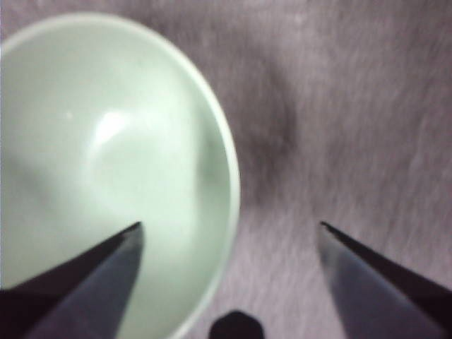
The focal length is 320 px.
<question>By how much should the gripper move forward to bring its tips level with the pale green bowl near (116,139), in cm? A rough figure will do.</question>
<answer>6 centimetres.</answer>
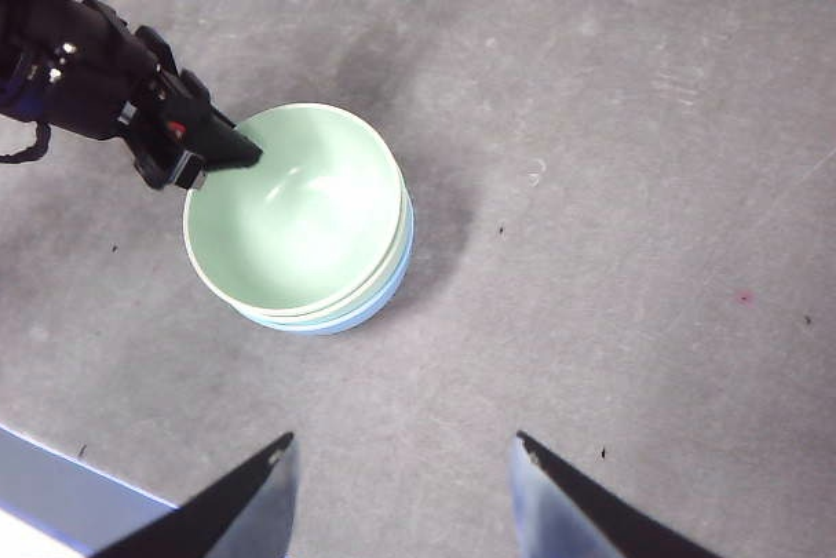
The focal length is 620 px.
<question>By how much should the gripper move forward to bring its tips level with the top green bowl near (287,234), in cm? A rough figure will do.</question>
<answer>31 centimetres.</answer>
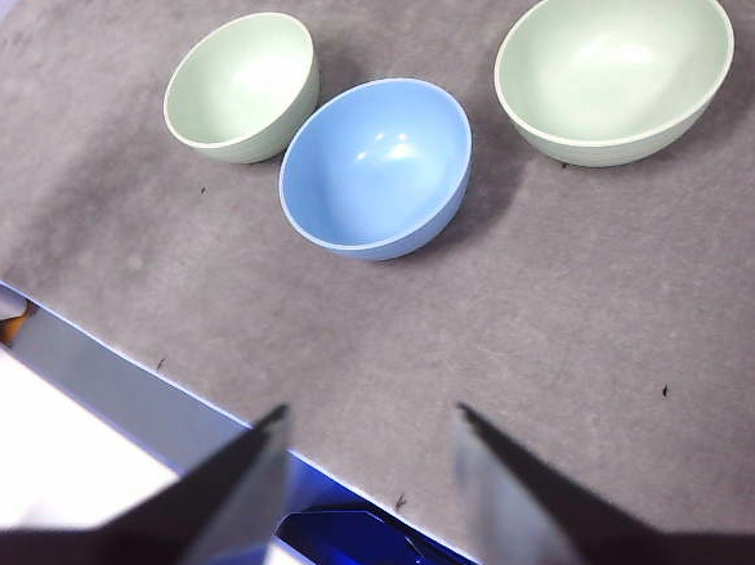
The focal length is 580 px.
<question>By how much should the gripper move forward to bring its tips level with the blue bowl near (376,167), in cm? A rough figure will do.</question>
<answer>34 centimetres.</answer>
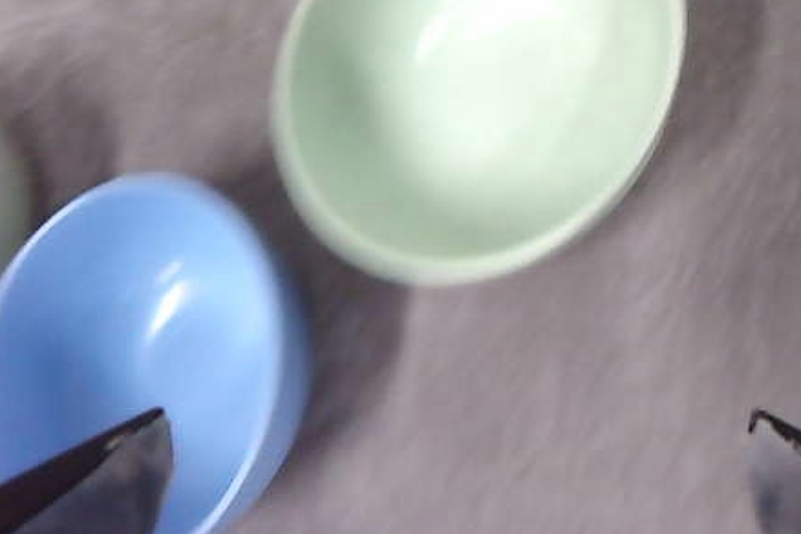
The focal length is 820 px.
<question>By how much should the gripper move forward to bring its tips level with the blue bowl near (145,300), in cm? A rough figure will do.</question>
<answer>20 centimetres.</answer>
